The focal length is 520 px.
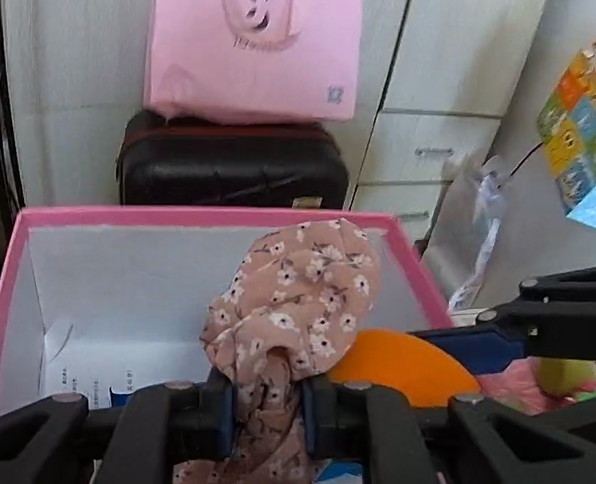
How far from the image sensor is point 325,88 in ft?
2.495

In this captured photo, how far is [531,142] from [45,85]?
996 millimetres

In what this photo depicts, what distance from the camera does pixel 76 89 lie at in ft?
2.595

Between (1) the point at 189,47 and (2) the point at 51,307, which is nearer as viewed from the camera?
(2) the point at 51,307

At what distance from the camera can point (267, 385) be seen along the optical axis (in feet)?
0.395

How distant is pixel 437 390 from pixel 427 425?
48 mm

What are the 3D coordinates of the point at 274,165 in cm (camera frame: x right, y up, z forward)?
(-3.4, 11.4, 76.5)

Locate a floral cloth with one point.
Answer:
(292, 293)

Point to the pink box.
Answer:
(189, 231)

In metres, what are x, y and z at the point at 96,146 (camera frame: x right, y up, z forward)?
(-0.363, 0.175, 0.874)

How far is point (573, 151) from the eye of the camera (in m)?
0.805

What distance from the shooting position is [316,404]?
109mm

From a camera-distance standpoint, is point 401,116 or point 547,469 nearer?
point 547,469

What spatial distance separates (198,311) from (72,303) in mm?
75

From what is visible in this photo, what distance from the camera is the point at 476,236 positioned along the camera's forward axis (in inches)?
45.86

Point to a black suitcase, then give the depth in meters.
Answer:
(234, 162), 0.747 meters

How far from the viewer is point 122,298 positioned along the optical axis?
0.280 meters

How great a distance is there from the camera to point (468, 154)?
1.182 m

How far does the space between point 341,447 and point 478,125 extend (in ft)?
3.785

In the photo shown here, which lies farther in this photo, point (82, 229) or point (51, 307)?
point (51, 307)
